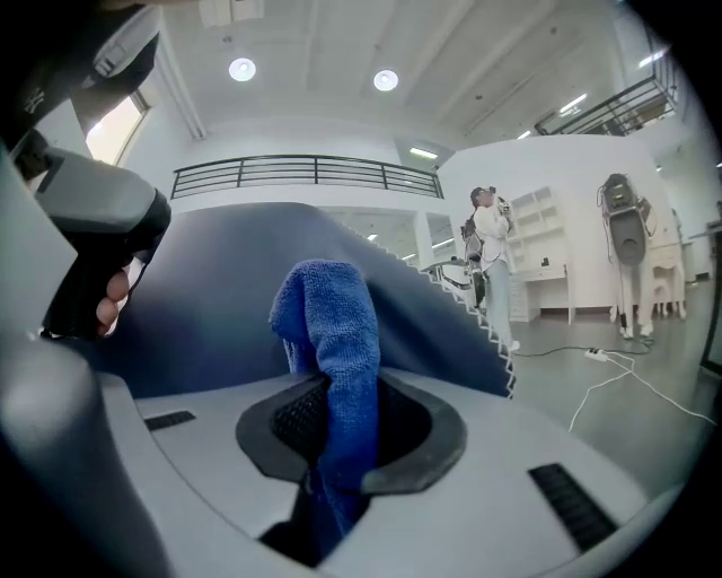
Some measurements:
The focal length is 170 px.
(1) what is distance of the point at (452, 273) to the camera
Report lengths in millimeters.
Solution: Maybe 2502mm.
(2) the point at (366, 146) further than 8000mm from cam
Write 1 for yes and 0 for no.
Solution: 0
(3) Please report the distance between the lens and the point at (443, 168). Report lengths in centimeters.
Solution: That's 361.0cm.
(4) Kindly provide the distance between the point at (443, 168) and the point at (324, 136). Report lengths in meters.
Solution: It's about 3.063m.
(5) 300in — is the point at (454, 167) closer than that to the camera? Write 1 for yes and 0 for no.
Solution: 1
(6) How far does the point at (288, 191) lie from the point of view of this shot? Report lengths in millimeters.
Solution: 2767mm.
